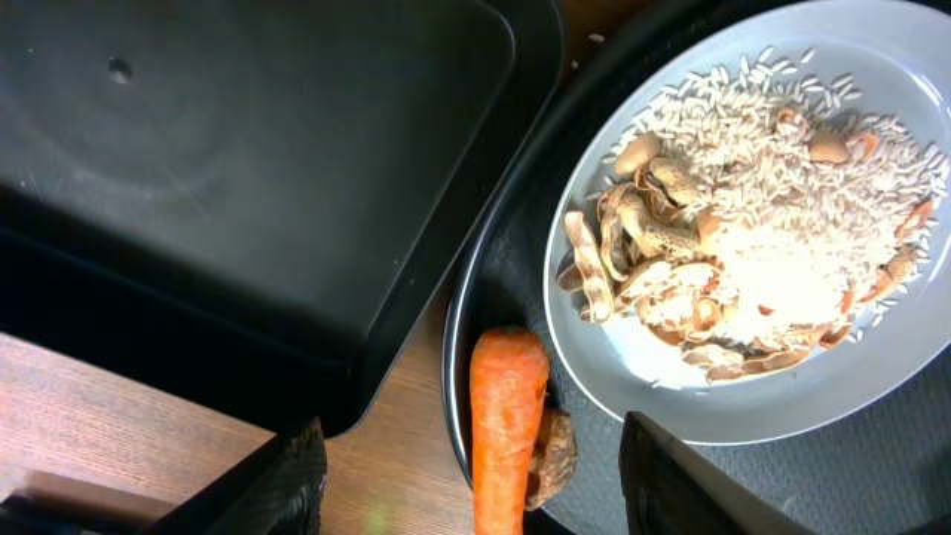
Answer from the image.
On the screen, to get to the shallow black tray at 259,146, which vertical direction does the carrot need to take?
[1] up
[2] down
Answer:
1
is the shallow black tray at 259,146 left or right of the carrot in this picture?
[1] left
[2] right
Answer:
1
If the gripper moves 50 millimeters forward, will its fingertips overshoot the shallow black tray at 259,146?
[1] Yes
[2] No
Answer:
2
